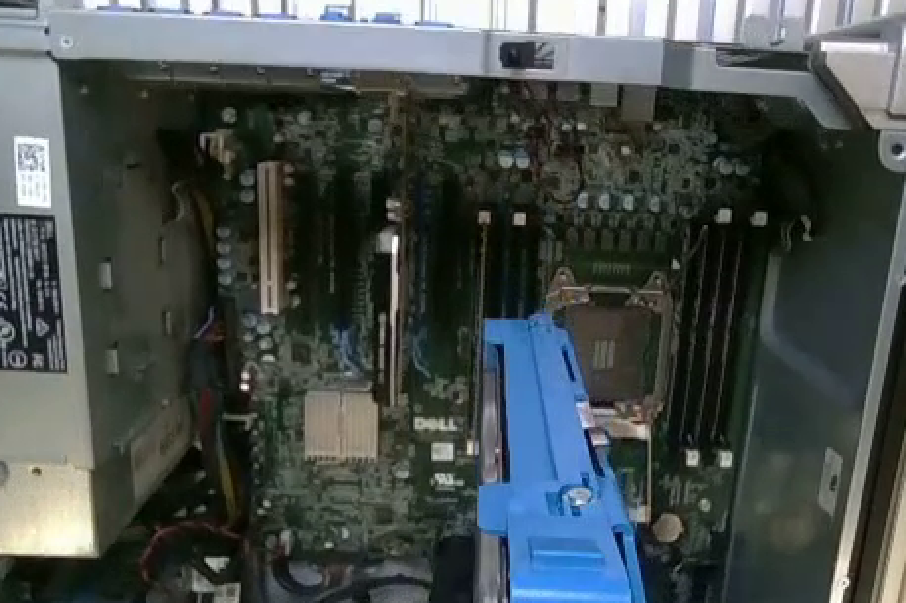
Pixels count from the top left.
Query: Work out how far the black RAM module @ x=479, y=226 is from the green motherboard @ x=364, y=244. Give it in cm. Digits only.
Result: 6.8
